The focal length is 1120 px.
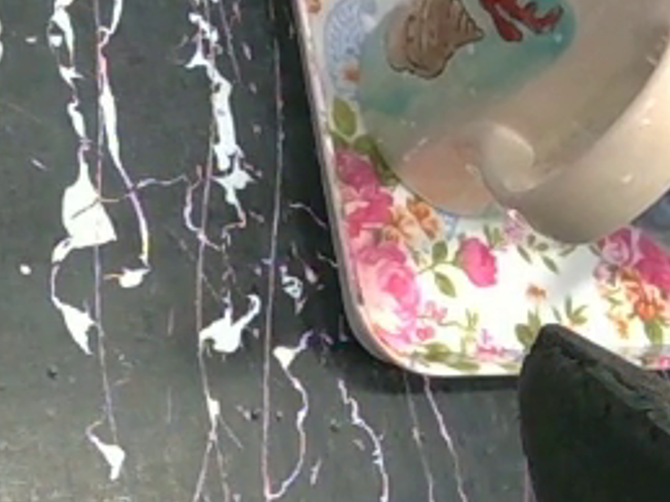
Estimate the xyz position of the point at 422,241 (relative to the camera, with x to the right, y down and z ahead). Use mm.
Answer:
(25, -3, 340)

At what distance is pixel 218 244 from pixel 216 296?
0.049 feet

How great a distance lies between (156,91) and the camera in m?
0.312

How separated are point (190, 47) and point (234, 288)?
7.3 cm

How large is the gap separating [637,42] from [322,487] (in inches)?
5.40

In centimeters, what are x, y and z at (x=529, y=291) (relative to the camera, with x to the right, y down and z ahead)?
(5.9, 1.2, 35.7)

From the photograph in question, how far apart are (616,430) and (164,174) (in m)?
0.200

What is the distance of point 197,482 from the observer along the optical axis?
281 mm

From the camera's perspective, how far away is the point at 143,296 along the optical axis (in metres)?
0.289

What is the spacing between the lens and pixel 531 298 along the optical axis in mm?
356

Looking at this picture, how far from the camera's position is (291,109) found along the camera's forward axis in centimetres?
33.5

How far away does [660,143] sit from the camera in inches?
8.88

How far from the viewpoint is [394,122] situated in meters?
0.328

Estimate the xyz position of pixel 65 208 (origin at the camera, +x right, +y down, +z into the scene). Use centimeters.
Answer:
(-7.0, -1.1, 28.5)

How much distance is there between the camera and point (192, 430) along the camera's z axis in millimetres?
285

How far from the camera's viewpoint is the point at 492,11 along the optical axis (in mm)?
277

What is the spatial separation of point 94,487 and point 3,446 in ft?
0.079
